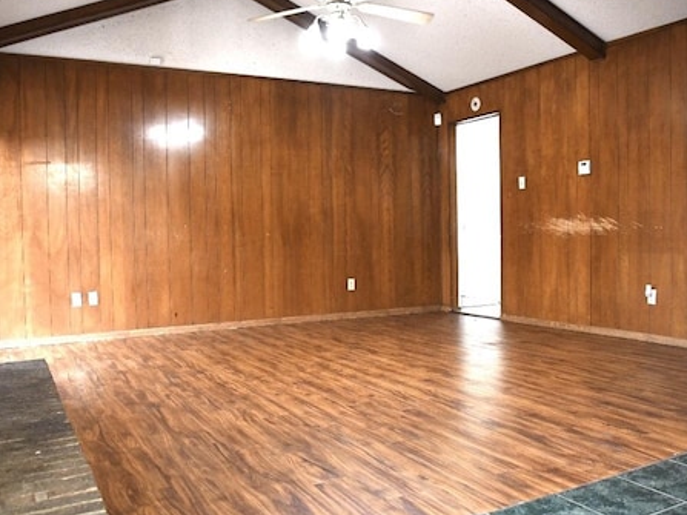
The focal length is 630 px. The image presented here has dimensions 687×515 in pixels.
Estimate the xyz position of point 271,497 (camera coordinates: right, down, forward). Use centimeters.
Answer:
(-26, 87, 232)

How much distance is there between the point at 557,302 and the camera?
598cm

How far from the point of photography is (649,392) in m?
3.54

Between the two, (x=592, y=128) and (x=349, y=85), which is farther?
(x=349, y=85)

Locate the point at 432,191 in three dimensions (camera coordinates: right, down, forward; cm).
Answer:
(107, -79, 750)

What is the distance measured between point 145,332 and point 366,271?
2431 millimetres

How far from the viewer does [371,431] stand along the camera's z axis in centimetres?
303

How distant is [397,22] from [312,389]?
3.82m

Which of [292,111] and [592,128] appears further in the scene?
[292,111]

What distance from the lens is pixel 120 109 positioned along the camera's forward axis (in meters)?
5.95

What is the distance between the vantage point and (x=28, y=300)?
18.6ft

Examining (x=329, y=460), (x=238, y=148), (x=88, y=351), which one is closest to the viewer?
(x=329, y=460)

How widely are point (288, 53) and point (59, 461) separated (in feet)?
17.2

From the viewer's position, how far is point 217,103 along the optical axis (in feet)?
20.8

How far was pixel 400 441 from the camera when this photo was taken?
2861 millimetres

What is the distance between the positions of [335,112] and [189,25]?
175 cm

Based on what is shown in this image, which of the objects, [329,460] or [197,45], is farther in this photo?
[197,45]

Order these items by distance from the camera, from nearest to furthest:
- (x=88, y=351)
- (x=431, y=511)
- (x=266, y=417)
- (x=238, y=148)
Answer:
(x=431, y=511) → (x=266, y=417) → (x=88, y=351) → (x=238, y=148)

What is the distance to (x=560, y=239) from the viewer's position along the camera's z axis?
5922mm

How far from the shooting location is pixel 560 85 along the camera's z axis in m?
5.82

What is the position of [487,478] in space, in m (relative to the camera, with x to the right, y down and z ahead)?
(0.56, 0.85, 2.41)

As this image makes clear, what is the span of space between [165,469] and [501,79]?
208 inches

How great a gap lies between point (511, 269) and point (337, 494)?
4.60 meters
